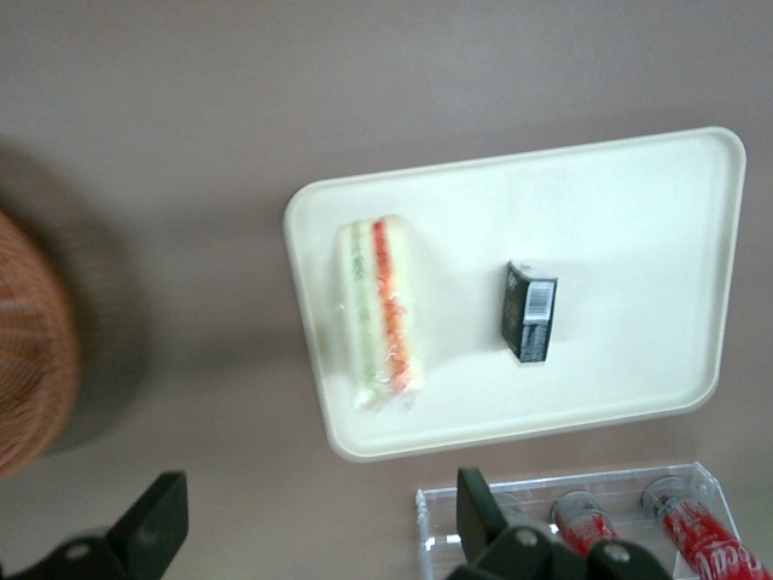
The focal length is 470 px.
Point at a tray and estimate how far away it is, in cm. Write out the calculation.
Position in the image: (629, 218)
Edge pixels: (304, 326), (731, 266)
Apparent size = √((731 − 304)² + (326 − 266)²) = 431 px
Actual size ≈ 38.7 cm
Distance = focal length × actual size / apparent size = 470 × 38.7 / 431 = 42.2 cm
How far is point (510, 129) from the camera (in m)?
0.372
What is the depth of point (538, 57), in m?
0.357
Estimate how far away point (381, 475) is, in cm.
47.0
